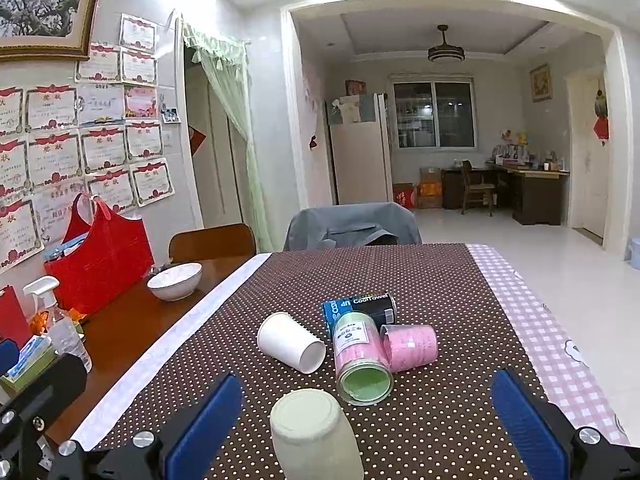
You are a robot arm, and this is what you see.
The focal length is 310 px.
<question>If the pink cup at <411, 345> and the white paper cup at <284, 340> exchange spots in this image, where does the pink cup at <411, 345> sit relative to the white paper cup at <284, 340>, left or right?</question>
<answer>Left</answer>
<question>Is the left half of the image free of the white bowl at <182, 284>?</question>
<answer>No</answer>
<question>To get the white bowl at <182, 284> centred in the shot as soon as possible, should the camera turn right or left?</question>
<answer>Left</answer>
